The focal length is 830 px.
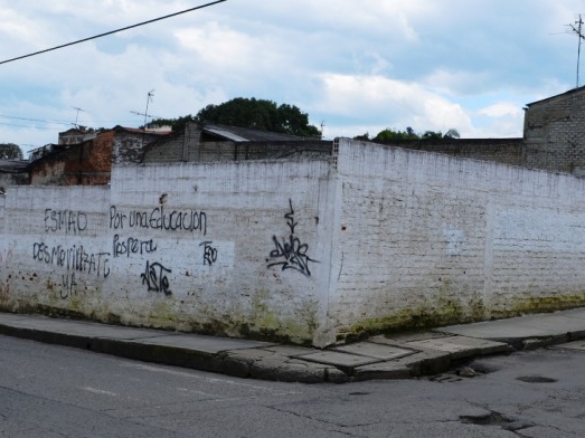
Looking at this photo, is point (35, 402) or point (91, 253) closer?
point (35, 402)

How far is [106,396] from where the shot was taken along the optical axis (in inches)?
330

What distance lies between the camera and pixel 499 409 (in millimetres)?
7752

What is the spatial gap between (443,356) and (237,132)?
29.4 metres

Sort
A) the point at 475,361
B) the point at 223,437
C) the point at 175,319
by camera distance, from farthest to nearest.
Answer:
the point at 175,319 > the point at 475,361 > the point at 223,437

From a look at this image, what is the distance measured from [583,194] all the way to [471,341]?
5147 millimetres

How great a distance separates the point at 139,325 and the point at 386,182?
4940 millimetres

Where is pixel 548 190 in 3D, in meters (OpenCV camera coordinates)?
(4.44, -0.49, 14.16)

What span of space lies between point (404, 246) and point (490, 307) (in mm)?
2390

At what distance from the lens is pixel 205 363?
10.6 m

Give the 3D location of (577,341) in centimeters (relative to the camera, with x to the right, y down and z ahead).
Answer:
(422, 182, 1209)

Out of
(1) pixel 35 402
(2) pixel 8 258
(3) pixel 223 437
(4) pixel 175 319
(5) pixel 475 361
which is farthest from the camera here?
(2) pixel 8 258

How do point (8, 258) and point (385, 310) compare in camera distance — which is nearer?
point (385, 310)

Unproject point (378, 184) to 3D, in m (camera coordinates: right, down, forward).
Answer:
(1.18, -0.47, 11.35)

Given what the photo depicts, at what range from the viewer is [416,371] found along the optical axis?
9809 mm

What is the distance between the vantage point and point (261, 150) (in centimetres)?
3368

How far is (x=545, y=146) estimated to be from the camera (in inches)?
1132

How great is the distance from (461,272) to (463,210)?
947mm

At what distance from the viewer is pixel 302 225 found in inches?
440

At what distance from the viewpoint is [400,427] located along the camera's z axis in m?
7.01

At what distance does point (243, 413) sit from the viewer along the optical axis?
7570mm

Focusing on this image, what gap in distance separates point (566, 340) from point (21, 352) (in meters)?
7.82

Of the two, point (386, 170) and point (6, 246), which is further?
point (6, 246)
